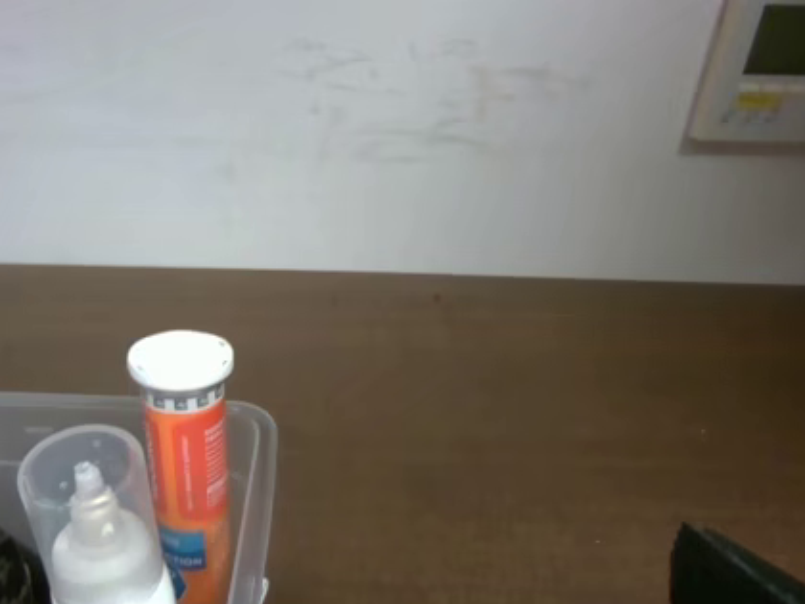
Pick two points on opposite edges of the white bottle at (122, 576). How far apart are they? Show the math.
Physical size ≈ 2.8 cm
Edge pixels: (53, 583), (165, 572)
Apparent size = √((165 − 53)² + (583 − 572)²) = 113 px
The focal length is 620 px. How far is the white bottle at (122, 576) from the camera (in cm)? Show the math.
Depth = focal length × physical size / apparent size = 620 × 2.8 / 113 = 15.4 cm
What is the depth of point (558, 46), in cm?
51.5
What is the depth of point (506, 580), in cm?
30.3
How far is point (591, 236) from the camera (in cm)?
60.2
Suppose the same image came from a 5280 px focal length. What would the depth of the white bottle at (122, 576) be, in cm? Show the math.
Depth = focal length × physical size / apparent size = 5280 × 2.8 / 113 = 130.8 cm
